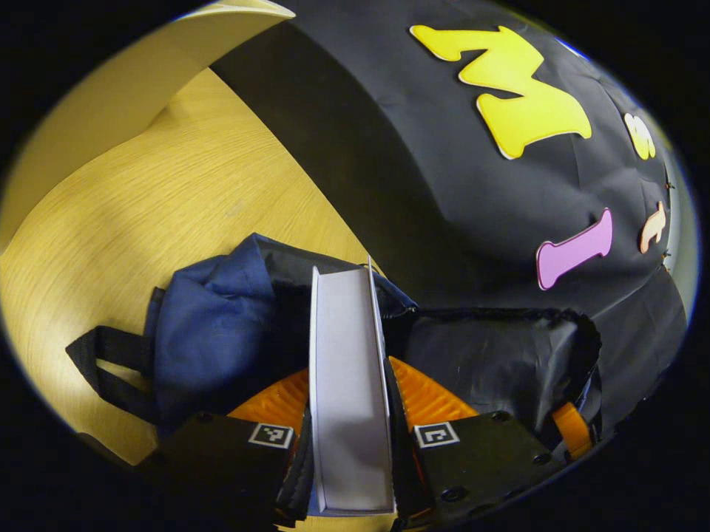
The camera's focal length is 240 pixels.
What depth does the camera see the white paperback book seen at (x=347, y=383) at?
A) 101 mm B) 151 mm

A

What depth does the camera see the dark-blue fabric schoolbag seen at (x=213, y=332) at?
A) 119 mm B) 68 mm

A

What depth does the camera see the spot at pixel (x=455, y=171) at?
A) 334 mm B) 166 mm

A

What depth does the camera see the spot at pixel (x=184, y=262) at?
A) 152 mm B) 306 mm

A

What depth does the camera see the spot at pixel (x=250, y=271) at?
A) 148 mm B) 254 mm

A

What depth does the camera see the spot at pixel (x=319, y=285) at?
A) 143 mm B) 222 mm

A

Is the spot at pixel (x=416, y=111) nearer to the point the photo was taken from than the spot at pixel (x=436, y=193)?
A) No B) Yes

B

